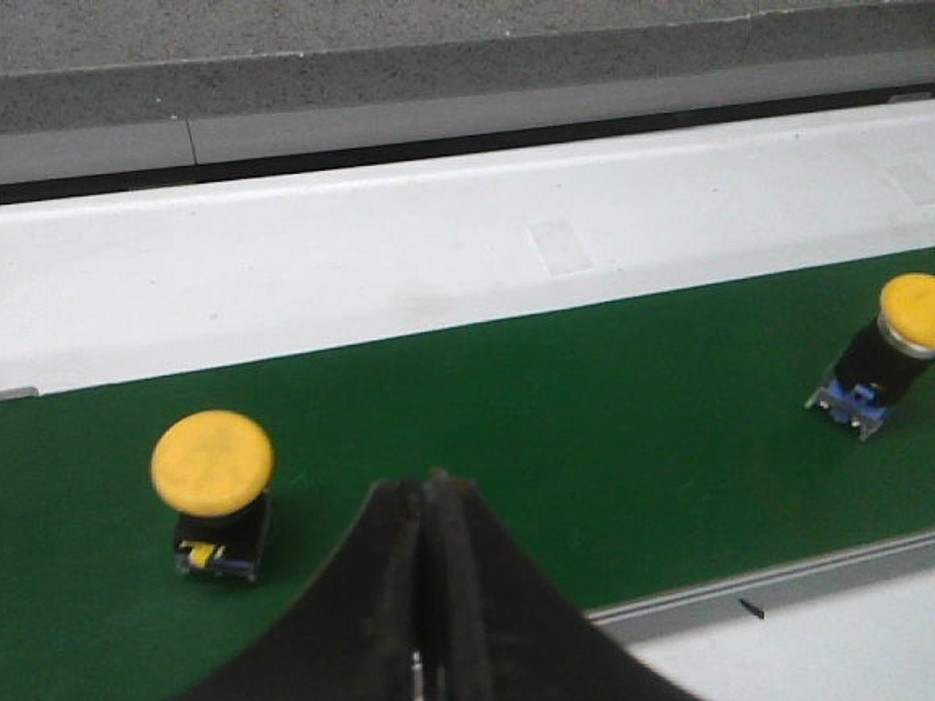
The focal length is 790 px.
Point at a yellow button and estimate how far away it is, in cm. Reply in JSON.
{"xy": [213, 460], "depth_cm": 26.4}
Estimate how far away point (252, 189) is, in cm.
53.4
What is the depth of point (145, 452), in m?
0.342
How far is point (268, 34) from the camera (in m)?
0.475
